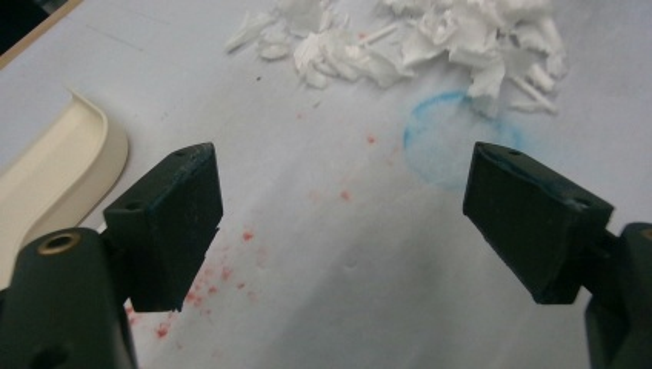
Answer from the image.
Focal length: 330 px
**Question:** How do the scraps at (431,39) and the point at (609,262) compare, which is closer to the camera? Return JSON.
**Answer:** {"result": "point at (609,262)"}

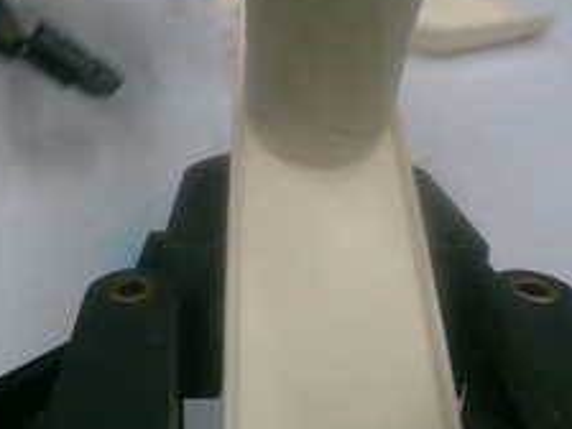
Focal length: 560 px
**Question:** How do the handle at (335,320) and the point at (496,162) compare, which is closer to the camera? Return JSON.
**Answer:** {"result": "handle at (335,320)"}

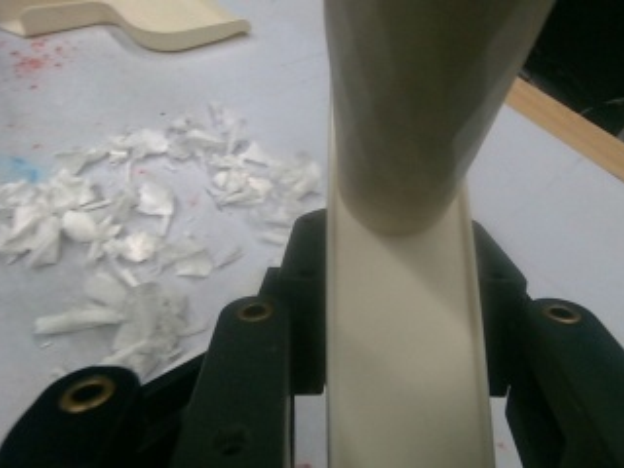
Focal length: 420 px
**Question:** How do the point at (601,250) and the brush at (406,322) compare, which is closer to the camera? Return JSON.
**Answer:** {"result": "brush at (406,322)"}

